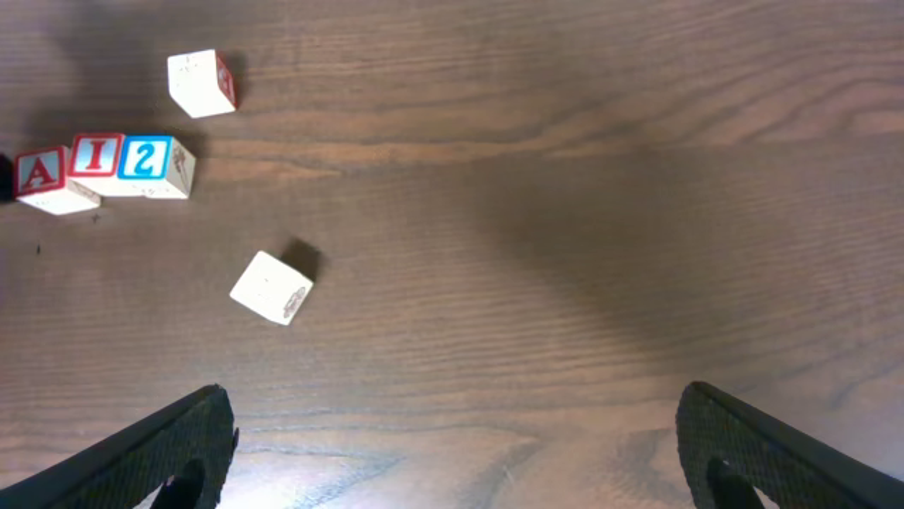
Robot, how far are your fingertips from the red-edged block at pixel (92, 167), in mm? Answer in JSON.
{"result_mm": 289}
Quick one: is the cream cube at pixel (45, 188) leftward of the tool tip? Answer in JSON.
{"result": true}
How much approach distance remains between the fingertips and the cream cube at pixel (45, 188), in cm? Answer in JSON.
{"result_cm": 18.7}
